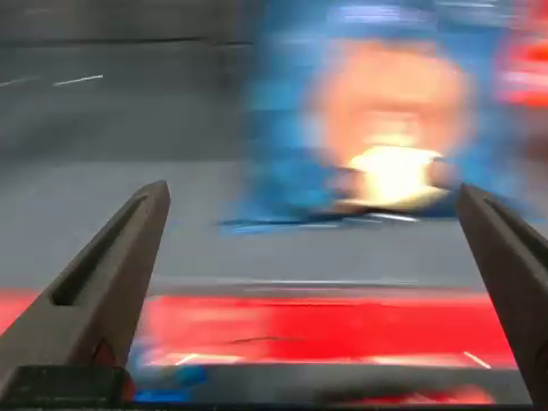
- Along the viewing direction, how far away is the surface at (146, 128) (cm)?
= 34.3
- Say the depth of the point located at (383, 114). I need it in cm.
= 19.4
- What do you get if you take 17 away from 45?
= 28
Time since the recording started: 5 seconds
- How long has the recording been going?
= 5 seconds
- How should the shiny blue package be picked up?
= Grip it gently from both sides so the packaging isn't crushed or torn.
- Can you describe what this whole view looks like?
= Two dark gripper fingers reach in from the left and right edges toward a grey, shelf-like surface. A blurry, shiny blue package with an orange patch and a bright yellowish area stands on it, with something red at the far right. A glossy red strip runs across the lower part of the view, with more blurred colours below it.
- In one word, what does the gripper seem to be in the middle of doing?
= Reaching
- Along the optical axis, what's the offset from the surface at (544, 251) to the surface at (279, 262) (cm)?
= 12.9
